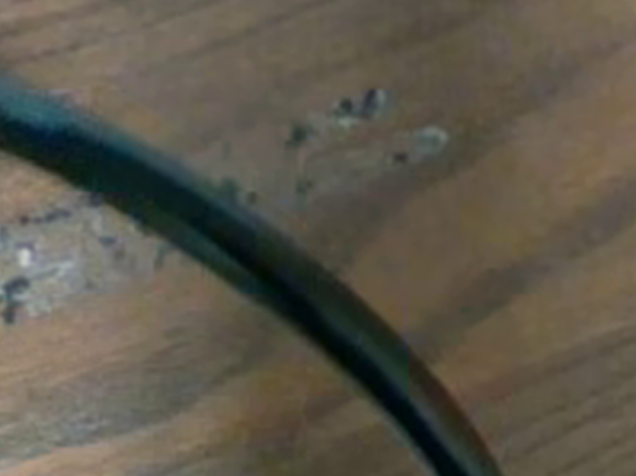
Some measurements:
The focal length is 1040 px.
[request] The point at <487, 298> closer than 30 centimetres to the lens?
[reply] Yep.
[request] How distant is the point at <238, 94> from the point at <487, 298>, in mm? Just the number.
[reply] 56
